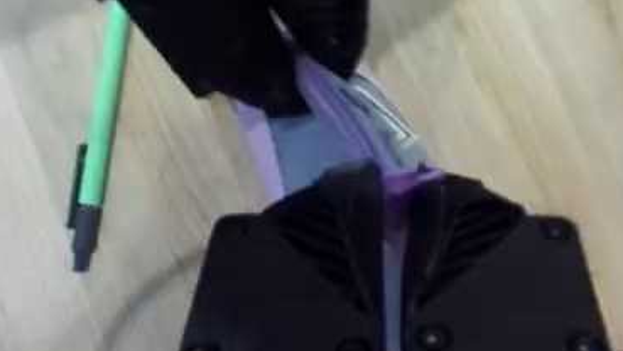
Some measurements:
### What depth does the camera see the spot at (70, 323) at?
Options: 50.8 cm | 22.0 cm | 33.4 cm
33.4 cm

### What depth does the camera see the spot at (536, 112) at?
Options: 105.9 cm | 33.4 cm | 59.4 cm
33.4 cm

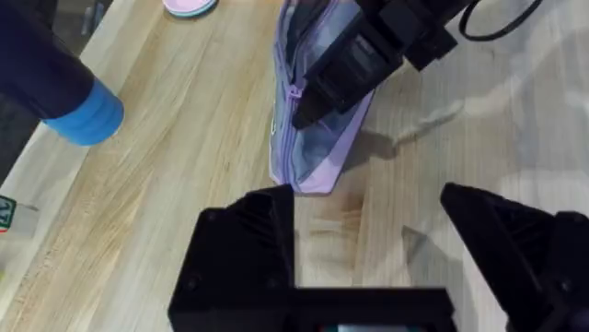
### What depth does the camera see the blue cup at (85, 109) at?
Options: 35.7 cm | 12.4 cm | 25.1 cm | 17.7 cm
35.7 cm

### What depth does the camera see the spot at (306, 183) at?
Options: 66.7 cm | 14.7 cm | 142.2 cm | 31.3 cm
31.3 cm

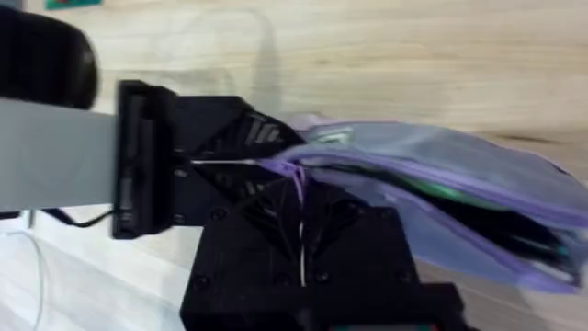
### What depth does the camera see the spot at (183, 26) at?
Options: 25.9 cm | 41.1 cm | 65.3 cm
41.1 cm

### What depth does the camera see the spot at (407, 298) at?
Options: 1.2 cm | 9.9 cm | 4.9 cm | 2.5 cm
9.9 cm

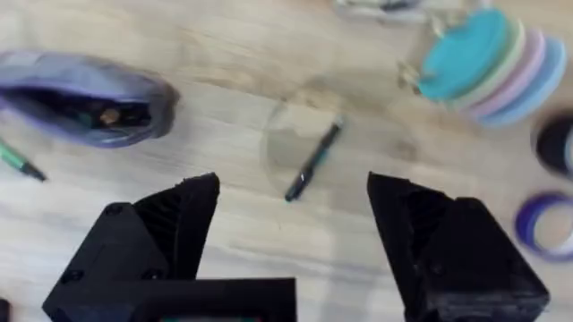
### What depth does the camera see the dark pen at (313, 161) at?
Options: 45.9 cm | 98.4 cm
45.9 cm

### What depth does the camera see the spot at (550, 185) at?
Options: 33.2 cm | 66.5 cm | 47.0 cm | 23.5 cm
47.0 cm

